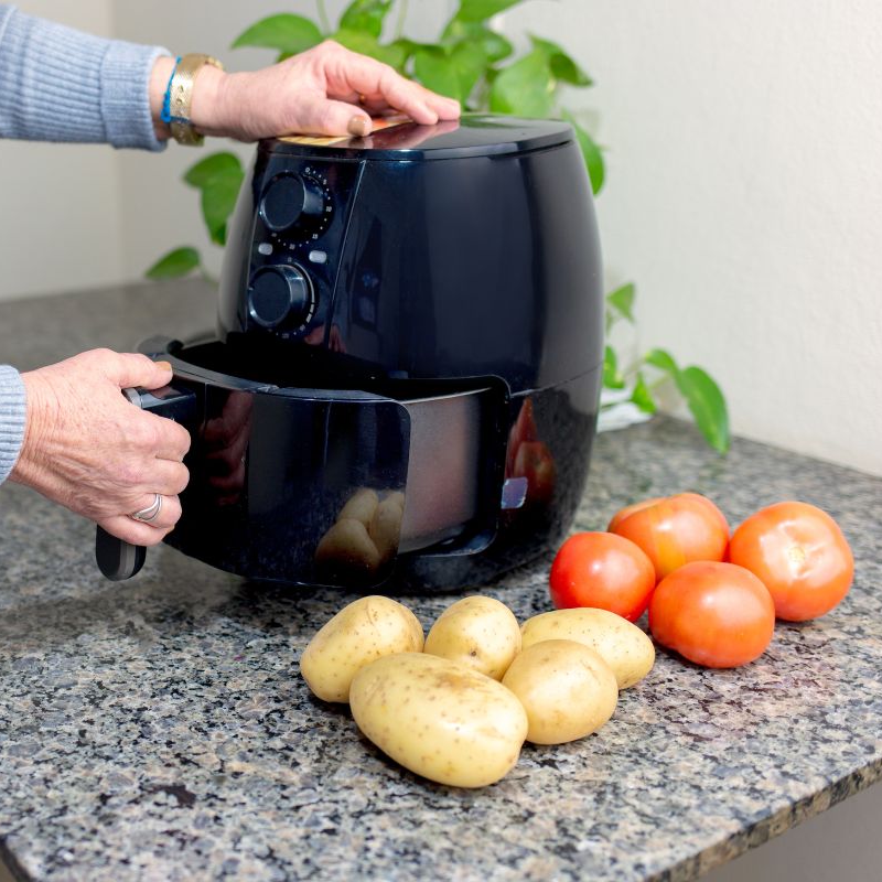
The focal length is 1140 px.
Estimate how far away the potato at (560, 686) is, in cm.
63.2
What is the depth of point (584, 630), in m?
0.690
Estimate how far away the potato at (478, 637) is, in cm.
67.2
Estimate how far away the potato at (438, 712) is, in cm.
59.4
